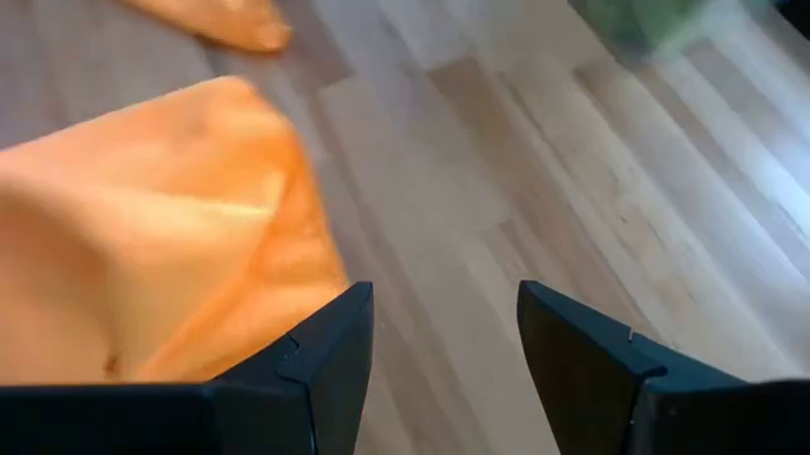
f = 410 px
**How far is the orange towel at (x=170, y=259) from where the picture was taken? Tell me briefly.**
Approximately 16.5cm.

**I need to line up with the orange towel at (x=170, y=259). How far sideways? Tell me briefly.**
Probably 10.9cm left.

